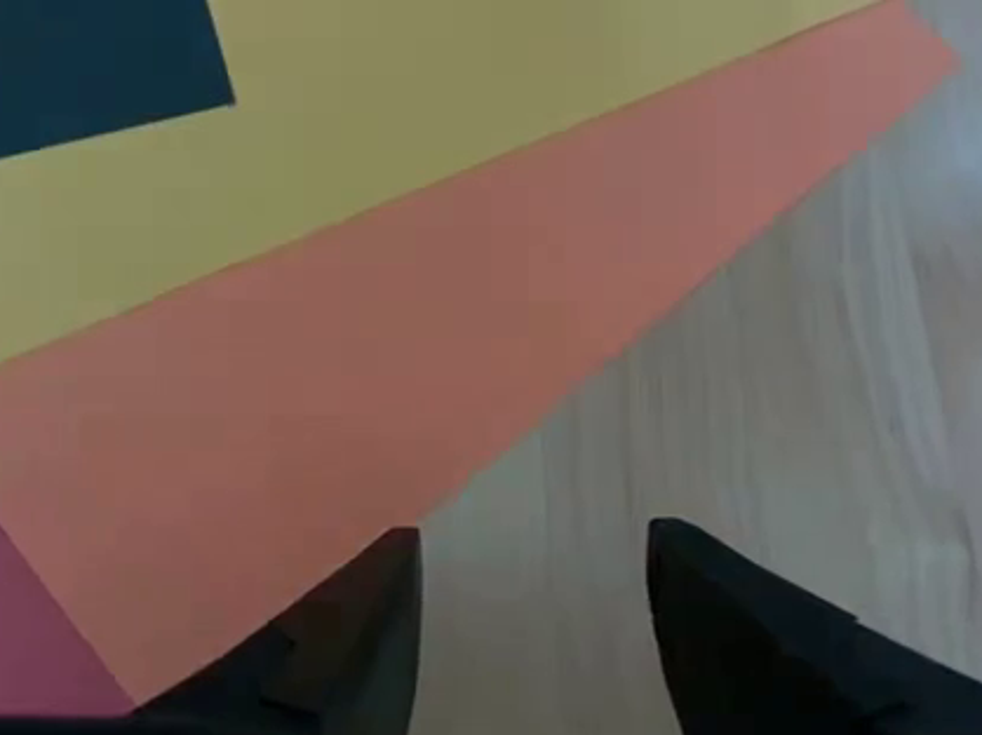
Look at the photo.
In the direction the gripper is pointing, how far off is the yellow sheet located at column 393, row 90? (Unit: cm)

8.9 centimetres

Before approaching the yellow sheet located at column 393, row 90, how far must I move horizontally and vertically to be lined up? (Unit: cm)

left: 2.4 centimetres, then up: 6.6 centimetres

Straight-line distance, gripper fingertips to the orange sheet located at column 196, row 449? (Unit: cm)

7.1 centimetres

